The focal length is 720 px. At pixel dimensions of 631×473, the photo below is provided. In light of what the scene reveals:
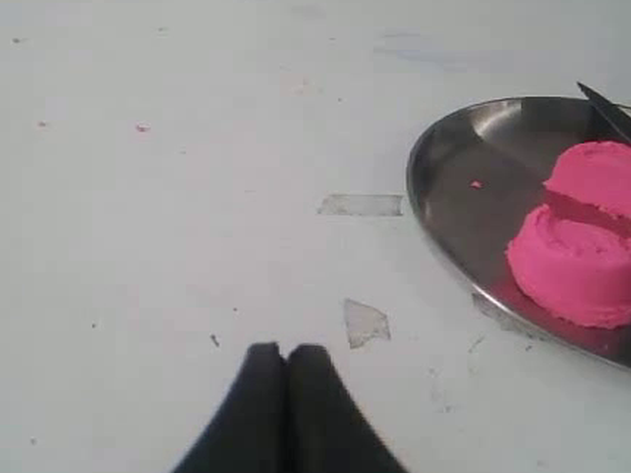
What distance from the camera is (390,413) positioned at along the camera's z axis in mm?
322

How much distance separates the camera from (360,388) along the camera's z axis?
33.0 cm

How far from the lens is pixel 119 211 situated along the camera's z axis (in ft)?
1.362

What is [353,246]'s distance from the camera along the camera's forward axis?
40.9cm

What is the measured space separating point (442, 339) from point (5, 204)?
25.7 cm

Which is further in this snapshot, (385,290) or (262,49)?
(262,49)

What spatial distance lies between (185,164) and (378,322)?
17.4 cm

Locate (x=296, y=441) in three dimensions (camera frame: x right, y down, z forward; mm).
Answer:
(-2, 25, 89)

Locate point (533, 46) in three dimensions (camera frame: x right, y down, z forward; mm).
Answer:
(195, -171, 653)

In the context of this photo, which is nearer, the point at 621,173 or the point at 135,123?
the point at 621,173

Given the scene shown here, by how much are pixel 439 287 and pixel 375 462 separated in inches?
12.23

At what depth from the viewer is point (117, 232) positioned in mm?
401

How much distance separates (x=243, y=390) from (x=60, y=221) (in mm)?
334

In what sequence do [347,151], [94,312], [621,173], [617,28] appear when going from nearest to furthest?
[94,312], [621,173], [347,151], [617,28]

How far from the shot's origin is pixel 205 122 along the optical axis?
1.653ft

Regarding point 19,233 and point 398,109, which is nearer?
point 19,233

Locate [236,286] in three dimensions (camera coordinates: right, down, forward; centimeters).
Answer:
(-4.1, 2.6, 37.5)

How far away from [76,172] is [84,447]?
7.96 inches

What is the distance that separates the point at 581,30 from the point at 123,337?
21.47 inches

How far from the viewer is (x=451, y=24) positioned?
68.2 cm

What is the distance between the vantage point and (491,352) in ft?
1.169

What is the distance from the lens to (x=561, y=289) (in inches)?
14.52

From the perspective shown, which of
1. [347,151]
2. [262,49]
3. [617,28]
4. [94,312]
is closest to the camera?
[94,312]
